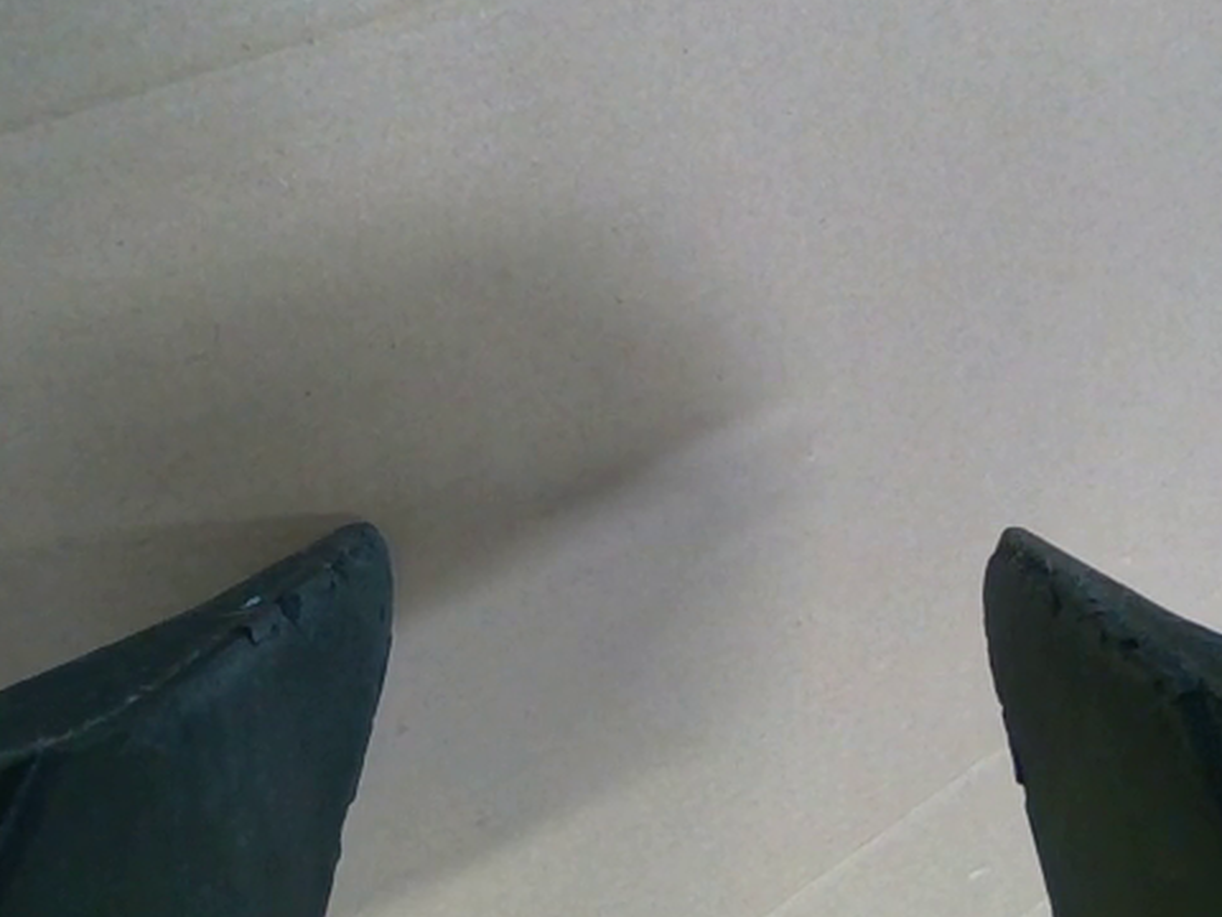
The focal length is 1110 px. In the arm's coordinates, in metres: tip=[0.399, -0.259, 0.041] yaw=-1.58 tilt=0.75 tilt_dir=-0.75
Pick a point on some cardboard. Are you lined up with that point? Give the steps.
Cardboard: pixel (604, 187)
Spot straight below the gripper: (614, 493)
Error right in the image ~ -0.001 m
Error up in the image ~ 0.046 m
Image right, in the arm's axes = (cos(yaw), sin(yaw)) = (cos(-1.58), sin(-1.58)) = (-0.009, -1.000)
Image up, in the arm's axes = (-sin(yaw), cos(yaw)) = (1.000, -0.009)
Move = error right * image right + error up * image up = -0.001 * (-0.009, -1.000) + 0.046 * (1.000, -0.009) = (0.046, 0.001) m
New position = tip + move = (0.399, -0.259) + (0.046, 0.001) = (0.445, -0.258) m
Length of the move = sqrt(0.046**2 + 0.001**2) = 0.046 m
Lined up (within 0.02 m)? 0.046 >= 0.02, so no
